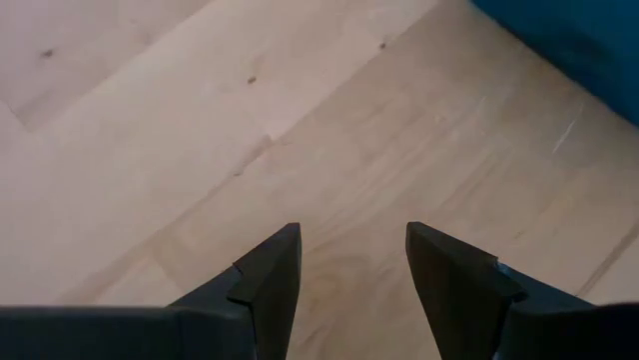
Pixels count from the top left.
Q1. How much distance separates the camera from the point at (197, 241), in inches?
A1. 7.1

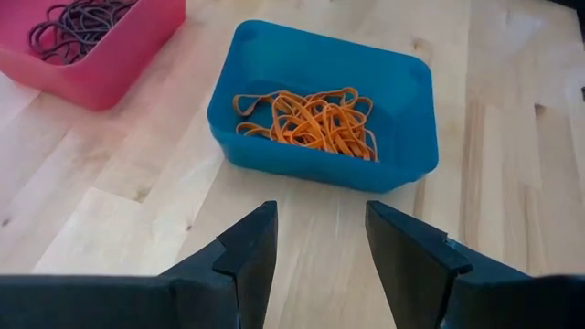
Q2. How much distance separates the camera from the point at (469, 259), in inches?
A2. 2.5

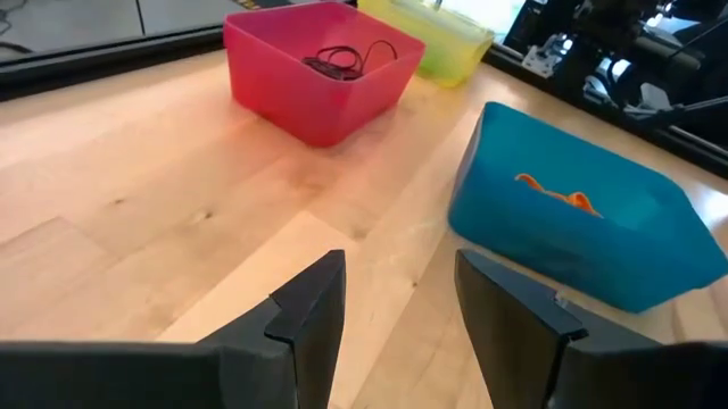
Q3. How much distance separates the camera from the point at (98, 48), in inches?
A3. 11.7

